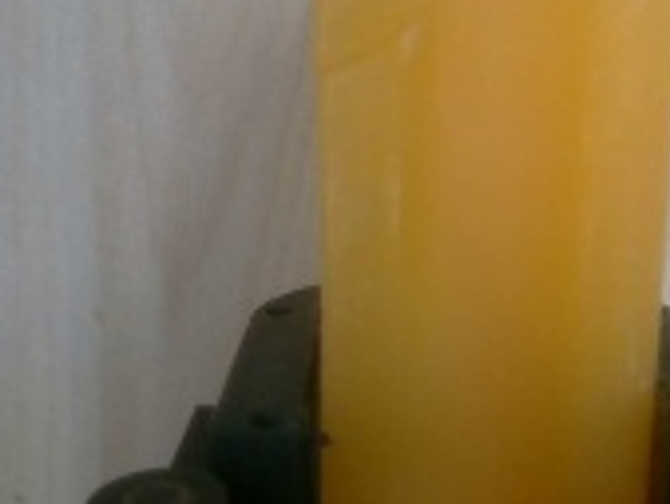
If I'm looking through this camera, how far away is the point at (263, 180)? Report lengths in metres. 0.137 metres.
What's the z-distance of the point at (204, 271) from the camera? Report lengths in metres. 0.140 metres.
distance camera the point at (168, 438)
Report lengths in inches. 5.8 inches.
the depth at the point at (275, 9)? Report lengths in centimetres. 13.2 centimetres.
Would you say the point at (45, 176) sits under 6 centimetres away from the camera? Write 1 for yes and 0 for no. 0
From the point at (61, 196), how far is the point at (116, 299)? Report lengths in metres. 0.018 metres.
